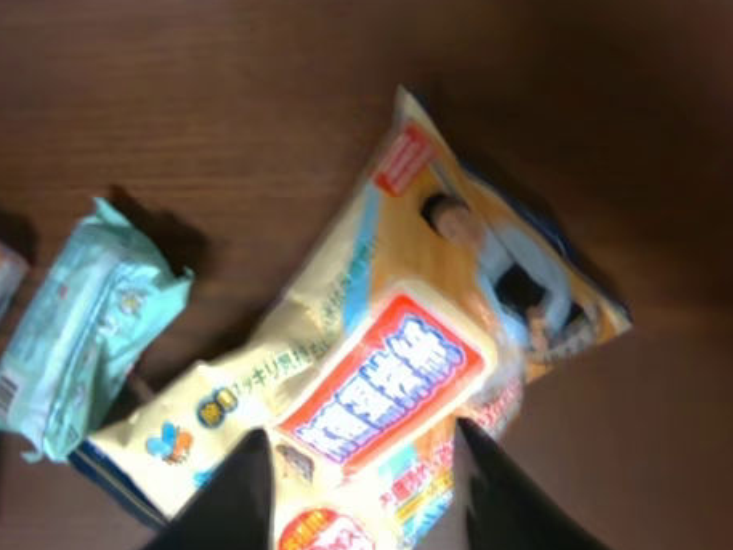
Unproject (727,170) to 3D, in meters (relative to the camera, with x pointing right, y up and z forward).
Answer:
(0.173, 0.050, 0.254)

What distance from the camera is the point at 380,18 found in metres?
0.266

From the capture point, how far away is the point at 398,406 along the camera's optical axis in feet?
0.634

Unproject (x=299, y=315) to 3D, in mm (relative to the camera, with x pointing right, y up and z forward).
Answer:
(-27, -16, 209)

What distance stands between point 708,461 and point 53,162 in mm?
356

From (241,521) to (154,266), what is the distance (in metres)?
0.176

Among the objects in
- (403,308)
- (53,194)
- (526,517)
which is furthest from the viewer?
(53,194)

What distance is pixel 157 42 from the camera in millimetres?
269

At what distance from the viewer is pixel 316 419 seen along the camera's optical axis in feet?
0.653

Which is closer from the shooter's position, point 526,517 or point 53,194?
point 526,517

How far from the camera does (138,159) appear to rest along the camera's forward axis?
266 millimetres

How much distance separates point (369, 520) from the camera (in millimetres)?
211

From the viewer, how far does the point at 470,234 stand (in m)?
0.189

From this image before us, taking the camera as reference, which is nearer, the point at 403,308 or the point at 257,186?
the point at 403,308

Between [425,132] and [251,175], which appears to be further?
[251,175]

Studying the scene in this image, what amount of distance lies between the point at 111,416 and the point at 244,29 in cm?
21.0

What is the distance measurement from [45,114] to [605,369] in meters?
0.313

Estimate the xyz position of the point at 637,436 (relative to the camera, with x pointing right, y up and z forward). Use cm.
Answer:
(12.7, -7.6, 24.8)

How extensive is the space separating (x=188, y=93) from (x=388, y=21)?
0.360 feet

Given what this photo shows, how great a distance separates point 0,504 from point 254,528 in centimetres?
26.0

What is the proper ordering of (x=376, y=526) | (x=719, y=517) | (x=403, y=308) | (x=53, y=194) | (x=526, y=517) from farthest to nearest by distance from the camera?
(x=53, y=194), (x=719, y=517), (x=376, y=526), (x=403, y=308), (x=526, y=517)

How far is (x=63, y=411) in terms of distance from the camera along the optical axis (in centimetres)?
22.1

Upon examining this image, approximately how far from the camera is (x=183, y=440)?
19.5 cm
